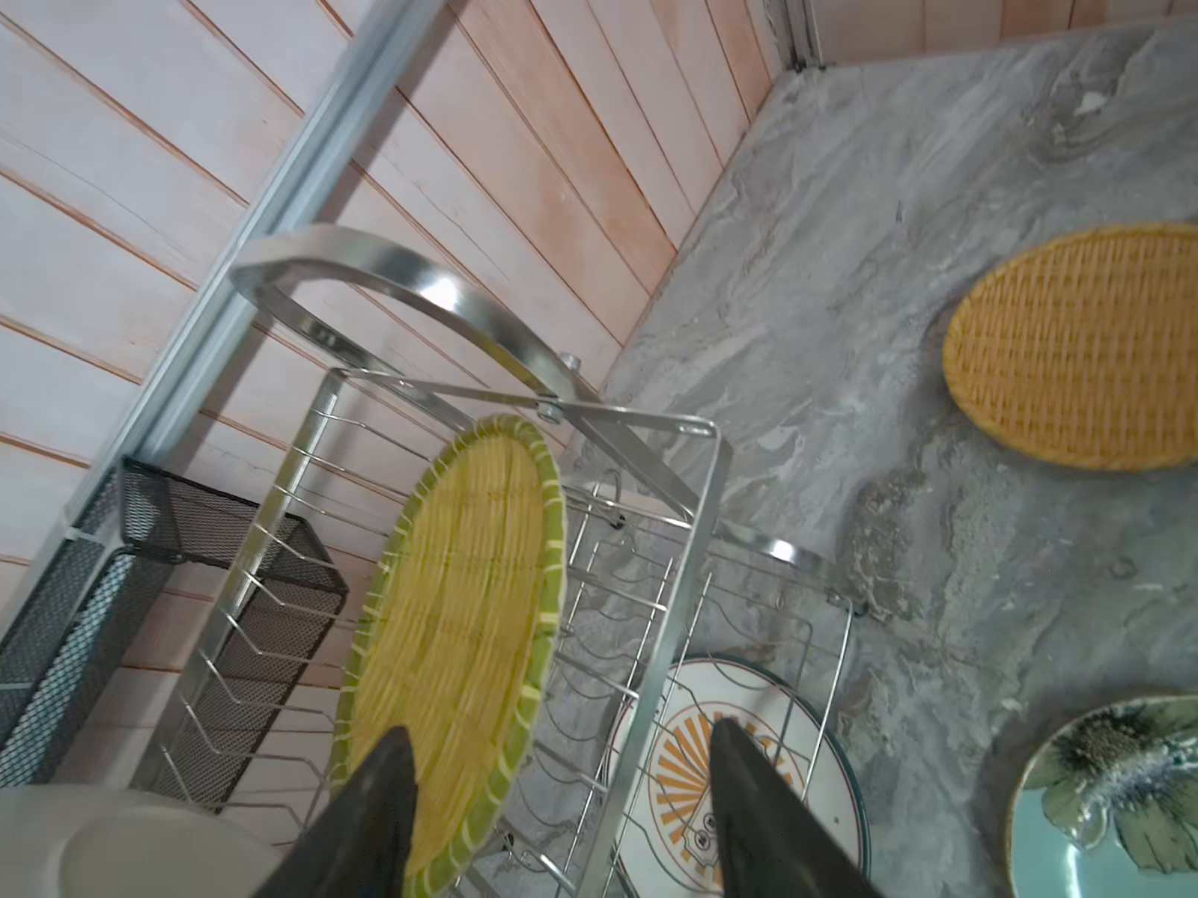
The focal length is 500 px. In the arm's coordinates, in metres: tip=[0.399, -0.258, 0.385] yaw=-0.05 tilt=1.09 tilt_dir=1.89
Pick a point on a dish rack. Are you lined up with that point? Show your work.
Dish rack: at (680, 584)
Going straight down, the gripper lands at: (853, 751)
Offset right in the picture: about 0.011 m (measured in the arm's xy plane; from this camera angle, the point appears left of the landing spot)
Offset up in the picture: about 0.037 m
Picture right, in the arm's axes = (cos(yaw), sin(yaw)) = (cos(-0.05), sin(-0.05)) = (0.999, -0.050)
Picture up, in the arm's axes = (-sin(yaw), cos(yaw)) = (0.050, 0.999)
Move = offset right * picture right + offset up * picture up = 0.011 * (0.999, -0.050) + 0.037 * (0.050, 0.999) = (0.013, 0.036) m
Goal = tip + move = (0.399, -0.258) + (0.013, 0.036) = (0.412, -0.222) m
Length of the move = sqrt(0.013^2 + 0.036^2) = 0.038 m
Lined up (within 0.02 m)? 0.038 >= 0.02, so no
